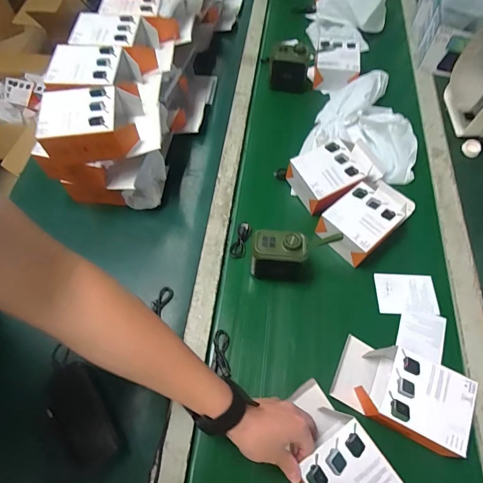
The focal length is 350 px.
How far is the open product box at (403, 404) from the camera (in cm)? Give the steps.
Edge pixels: (338, 366), (472, 423)
Actual size: about 20.7 cm
Size in the image = sqrt((472 - 338)^2 + (423 - 366)^2) = 146 px
Distance from the camera = focal length * actual size / size in the image = 350 * 20.7 / 146 = 49.6 cm
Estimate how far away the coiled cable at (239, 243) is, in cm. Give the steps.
Edge pixels: (246, 222), (235, 258)
Actual size: about 6.9 cm
Size in the image = sqrt((246 - 235)^2 + (258 - 222)^2) = 38 px
Distance from the camera = focal length * actual size / size in the image = 350 * 6.9 / 38 = 63.6 cm
